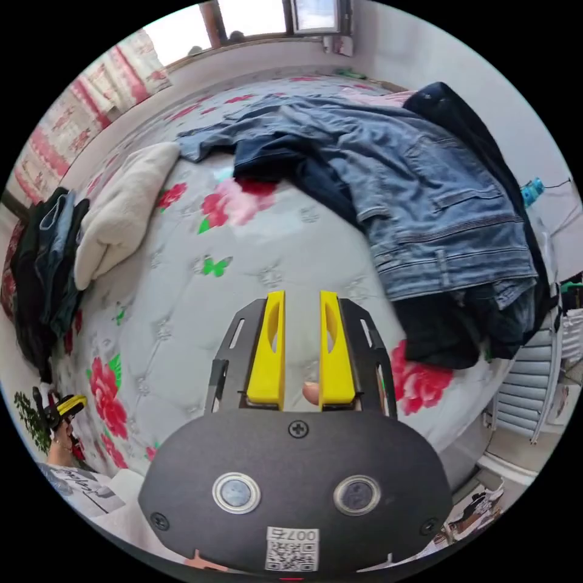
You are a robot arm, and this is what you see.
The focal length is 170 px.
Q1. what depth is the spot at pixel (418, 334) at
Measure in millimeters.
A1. 210

